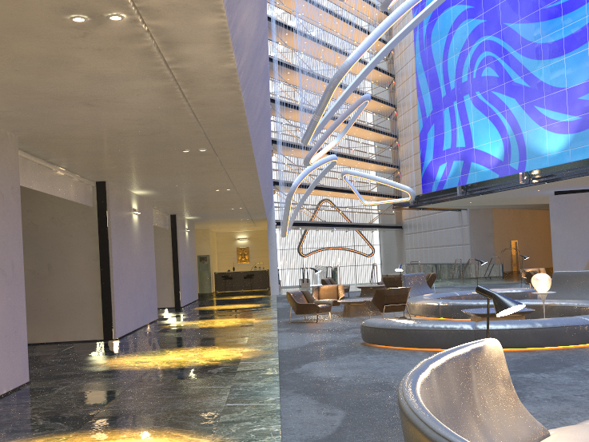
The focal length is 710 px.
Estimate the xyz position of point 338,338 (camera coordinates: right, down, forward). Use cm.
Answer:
(82, 220, 1319)

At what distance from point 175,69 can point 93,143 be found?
4.22 m

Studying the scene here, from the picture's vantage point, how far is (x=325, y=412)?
6.88 metres

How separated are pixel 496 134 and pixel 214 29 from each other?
30590 millimetres

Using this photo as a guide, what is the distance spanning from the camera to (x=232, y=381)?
29.6ft

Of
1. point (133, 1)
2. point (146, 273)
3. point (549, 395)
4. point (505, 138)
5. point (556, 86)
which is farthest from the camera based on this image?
point (505, 138)

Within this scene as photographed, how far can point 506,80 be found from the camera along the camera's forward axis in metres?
33.8

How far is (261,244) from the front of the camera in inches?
1693

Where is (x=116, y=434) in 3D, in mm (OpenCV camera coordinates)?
(-1638, 1961, 6420)

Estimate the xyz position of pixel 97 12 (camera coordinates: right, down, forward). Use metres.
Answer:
(-1.49, -1.57, 5.41)

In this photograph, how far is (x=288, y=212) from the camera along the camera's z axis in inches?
1331

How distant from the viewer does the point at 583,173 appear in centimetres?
2675

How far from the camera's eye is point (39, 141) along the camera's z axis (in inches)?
413

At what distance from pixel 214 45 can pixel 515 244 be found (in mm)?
45212

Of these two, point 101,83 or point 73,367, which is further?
point 73,367

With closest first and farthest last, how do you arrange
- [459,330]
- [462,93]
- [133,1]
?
1. [133,1]
2. [459,330]
3. [462,93]

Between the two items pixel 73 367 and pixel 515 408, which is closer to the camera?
pixel 515 408

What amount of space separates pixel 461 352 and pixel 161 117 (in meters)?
6.41

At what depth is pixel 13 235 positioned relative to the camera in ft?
31.3

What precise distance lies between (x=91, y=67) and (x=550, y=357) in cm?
694

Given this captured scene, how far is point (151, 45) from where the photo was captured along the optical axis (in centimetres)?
626

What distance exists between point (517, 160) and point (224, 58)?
2853 cm

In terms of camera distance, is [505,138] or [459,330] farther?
[505,138]
